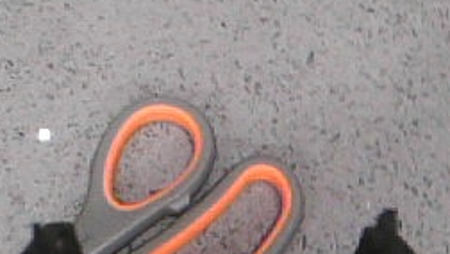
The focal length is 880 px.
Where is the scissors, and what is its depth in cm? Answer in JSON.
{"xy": [131, 238], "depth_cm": 29.7}
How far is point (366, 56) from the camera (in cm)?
35.1
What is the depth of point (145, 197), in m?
0.316
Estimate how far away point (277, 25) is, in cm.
35.5
